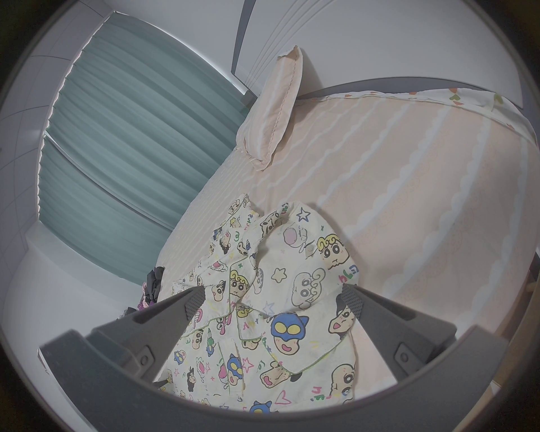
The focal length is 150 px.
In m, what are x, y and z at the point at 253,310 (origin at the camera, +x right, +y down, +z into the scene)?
(-0.024, 0.143, 0.196)

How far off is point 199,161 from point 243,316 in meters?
1.573

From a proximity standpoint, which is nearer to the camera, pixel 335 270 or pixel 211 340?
pixel 335 270

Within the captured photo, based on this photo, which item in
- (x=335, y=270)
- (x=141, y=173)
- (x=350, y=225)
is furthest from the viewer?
(x=141, y=173)

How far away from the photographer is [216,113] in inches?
48.42

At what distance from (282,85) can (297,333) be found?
1.936 feet

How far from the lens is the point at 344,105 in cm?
31.3

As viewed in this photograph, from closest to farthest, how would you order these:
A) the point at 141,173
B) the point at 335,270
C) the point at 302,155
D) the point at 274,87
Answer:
the point at 335,270
the point at 302,155
the point at 274,87
the point at 141,173

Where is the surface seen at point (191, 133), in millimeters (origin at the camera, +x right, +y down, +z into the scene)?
(-788, -822, 1230)

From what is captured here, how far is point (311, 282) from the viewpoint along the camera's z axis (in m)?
0.151

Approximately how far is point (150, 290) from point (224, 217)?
750 mm

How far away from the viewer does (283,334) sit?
12.1cm

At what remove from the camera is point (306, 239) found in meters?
0.199

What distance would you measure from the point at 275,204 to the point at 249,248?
0.372ft

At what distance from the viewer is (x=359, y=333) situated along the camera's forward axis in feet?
0.332

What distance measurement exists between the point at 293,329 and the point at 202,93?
1.753 m

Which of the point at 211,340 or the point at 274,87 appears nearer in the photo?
the point at 211,340

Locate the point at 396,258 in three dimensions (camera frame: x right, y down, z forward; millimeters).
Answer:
(129, 44, 114)

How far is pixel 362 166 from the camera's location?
0.197 meters

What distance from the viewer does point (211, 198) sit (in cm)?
74.7

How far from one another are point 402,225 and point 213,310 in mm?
331

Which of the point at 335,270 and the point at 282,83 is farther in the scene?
the point at 282,83

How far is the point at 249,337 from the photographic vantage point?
15.6 cm
